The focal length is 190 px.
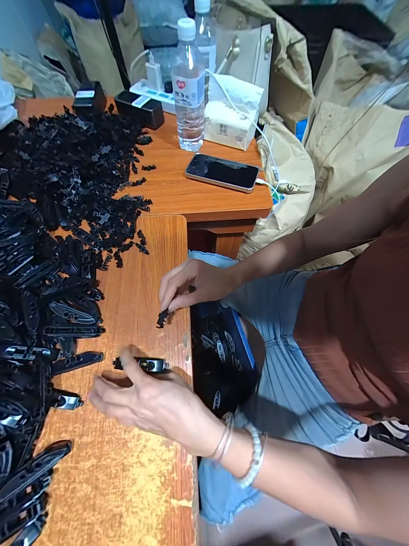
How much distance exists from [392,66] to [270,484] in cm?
144.5

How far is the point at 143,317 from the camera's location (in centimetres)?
33.4

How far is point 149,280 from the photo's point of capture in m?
0.36

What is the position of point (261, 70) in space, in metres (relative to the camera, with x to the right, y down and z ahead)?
(0.140, -0.493, 0.471)

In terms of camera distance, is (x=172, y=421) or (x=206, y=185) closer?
(x=172, y=421)

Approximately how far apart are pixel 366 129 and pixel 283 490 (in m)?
1.04

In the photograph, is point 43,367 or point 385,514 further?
point 43,367

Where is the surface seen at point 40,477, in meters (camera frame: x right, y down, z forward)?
(-0.205, 0.256, 0.241)

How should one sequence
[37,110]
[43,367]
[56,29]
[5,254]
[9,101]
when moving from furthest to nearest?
[56,29] > [37,110] > [9,101] > [5,254] > [43,367]

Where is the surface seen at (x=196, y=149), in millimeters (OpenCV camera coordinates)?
(-22, -338, 528)

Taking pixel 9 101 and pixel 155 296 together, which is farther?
pixel 9 101

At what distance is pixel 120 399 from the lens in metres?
0.24

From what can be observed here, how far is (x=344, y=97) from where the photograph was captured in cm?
95.6

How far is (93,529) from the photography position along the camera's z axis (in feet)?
0.77

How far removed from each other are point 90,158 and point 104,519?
61.9 centimetres

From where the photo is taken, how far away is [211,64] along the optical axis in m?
0.46

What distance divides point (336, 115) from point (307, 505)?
1.11 meters

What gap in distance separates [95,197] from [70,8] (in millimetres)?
1261

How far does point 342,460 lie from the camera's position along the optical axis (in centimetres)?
24.6

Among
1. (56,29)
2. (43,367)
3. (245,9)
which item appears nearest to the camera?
(43,367)

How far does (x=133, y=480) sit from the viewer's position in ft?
0.82

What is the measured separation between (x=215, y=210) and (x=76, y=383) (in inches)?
15.90

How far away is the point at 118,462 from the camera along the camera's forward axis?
0.846ft
